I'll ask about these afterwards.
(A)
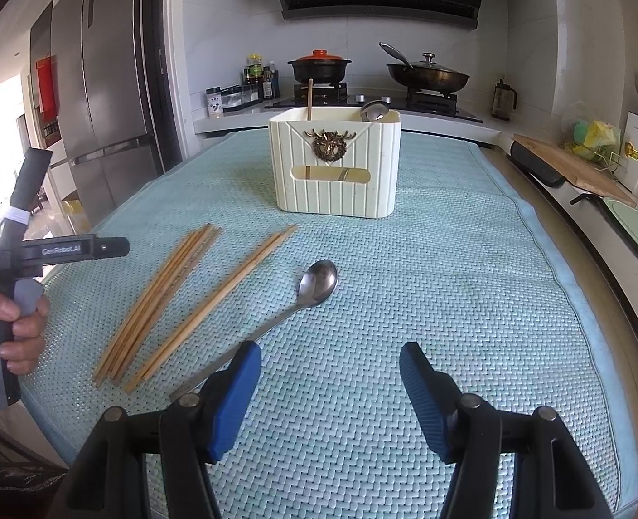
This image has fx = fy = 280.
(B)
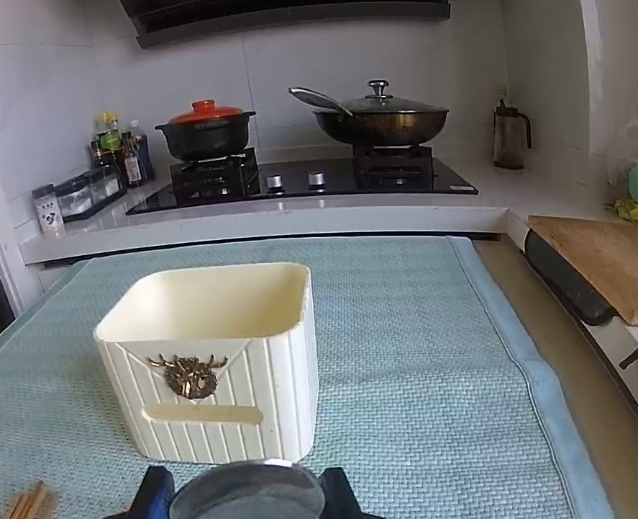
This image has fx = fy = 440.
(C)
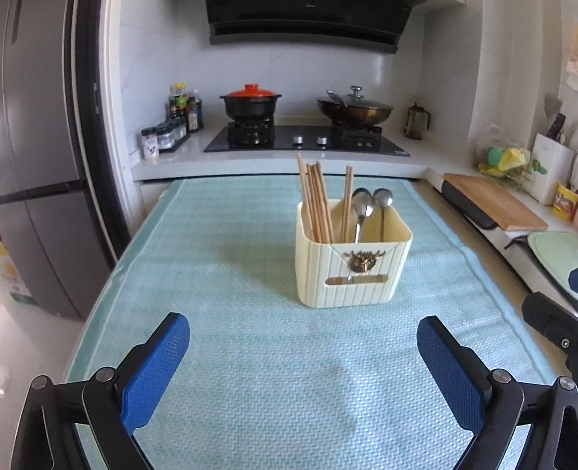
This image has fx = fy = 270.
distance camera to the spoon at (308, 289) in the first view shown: 239 mm
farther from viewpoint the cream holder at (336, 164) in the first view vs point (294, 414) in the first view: the cream holder at (336, 164) in the first view
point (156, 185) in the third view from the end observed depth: 520 mm
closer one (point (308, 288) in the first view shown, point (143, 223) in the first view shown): point (308, 288) in the first view shown
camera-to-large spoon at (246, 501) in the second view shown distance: 89 mm
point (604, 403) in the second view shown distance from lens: 373 mm
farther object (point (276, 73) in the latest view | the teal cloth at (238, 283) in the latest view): point (276, 73) in the latest view
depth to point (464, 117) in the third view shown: 865 mm
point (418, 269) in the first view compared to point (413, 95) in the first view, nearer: point (418, 269) in the first view
